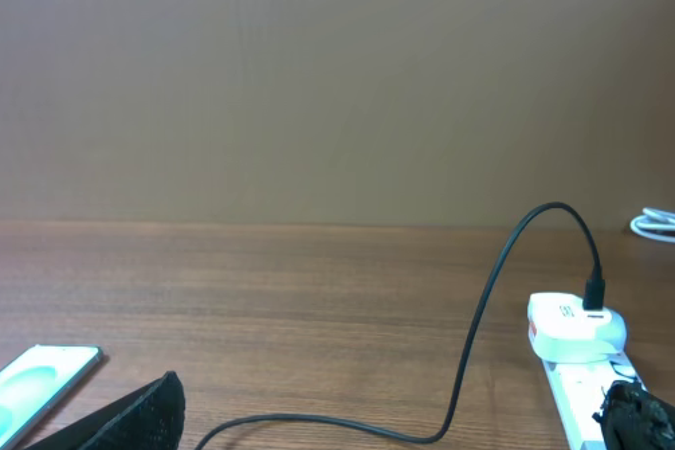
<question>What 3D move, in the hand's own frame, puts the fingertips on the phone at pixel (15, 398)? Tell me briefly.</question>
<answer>It's 29.0 cm left, 17.5 cm down and 17.5 cm forward.</answer>
